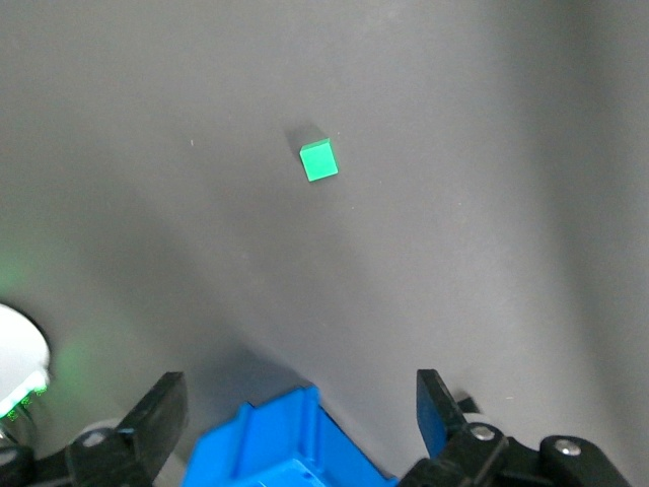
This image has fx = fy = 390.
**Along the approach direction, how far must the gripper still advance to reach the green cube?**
Along the gripper's pointing direction, the green cube lies ahead of the fingertips by 31.2 cm.

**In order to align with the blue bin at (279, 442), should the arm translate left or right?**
Relative to the end effector, the blue bin at (279, 442) falls on the left.

